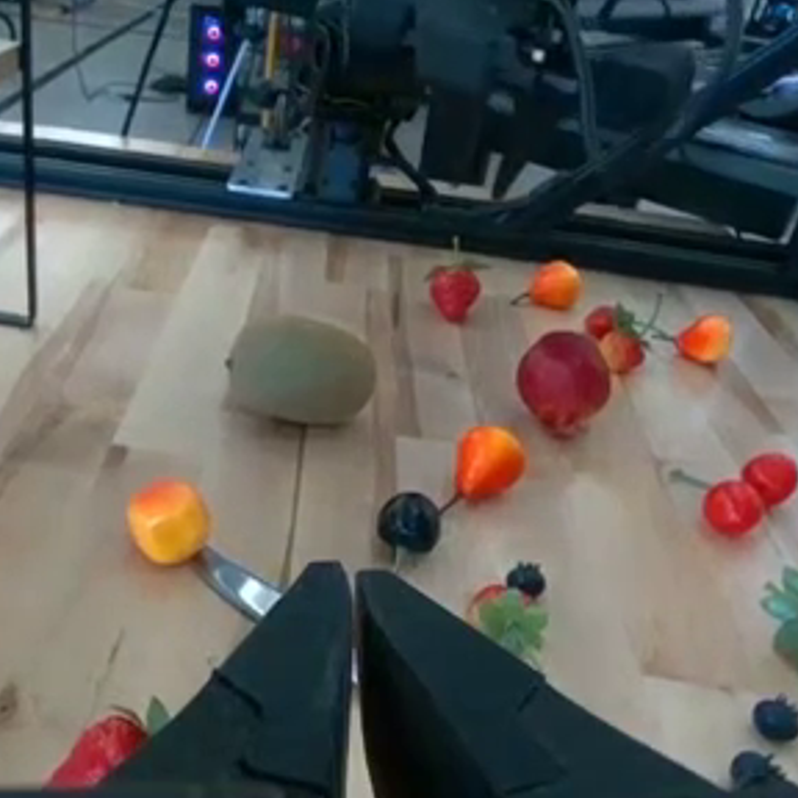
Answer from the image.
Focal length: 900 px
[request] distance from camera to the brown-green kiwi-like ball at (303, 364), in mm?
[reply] Close to 424 mm.
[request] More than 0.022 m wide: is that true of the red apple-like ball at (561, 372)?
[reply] yep
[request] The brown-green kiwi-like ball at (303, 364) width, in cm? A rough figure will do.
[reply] Probably around 7 cm.
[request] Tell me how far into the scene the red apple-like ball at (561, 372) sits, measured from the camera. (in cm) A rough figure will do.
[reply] 45 cm.
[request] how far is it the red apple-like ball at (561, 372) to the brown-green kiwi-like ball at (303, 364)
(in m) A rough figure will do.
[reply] Somewhere around 0.13 m.
